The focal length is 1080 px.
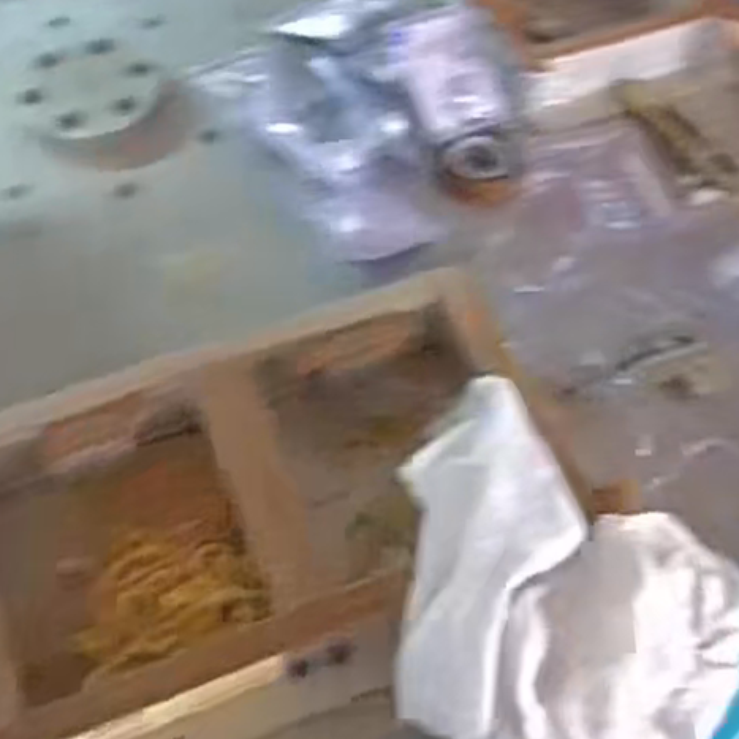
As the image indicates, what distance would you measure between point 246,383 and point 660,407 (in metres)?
0.262

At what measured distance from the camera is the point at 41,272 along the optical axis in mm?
764

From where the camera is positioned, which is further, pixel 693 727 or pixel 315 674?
pixel 315 674

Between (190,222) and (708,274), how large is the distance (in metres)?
0.377

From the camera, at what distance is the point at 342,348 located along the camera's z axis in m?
0.645

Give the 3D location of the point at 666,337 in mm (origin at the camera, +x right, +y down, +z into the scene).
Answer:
(189, -22, 701)

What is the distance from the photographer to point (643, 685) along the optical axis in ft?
1.744

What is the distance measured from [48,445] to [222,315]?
8.38 inches

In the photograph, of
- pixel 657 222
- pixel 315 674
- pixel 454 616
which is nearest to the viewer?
pixel 454 616

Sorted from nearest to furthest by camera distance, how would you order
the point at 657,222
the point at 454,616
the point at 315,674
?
1. the point at 454,616
2. the point at 315,674
3. the point at 657,222

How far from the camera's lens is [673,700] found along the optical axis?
54.1cm

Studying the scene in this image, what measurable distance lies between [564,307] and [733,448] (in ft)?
0.450

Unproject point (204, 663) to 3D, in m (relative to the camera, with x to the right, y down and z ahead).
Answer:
(-0.087, 0.152, 0.592)

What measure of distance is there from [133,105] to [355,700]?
1.564 ft

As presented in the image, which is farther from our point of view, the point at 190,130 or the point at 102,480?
the point at 190,130

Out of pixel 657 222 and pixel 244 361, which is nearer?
pixel 244 361

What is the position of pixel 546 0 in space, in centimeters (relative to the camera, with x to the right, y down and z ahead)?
(14.7, -30.5, 86.9)

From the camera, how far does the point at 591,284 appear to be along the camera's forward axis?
743 millimetres

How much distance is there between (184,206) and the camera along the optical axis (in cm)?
80.8

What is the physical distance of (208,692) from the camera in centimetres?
57.8

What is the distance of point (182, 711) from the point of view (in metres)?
0.574

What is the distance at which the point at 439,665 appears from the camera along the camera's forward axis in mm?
541

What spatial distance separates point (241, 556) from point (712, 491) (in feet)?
0.928
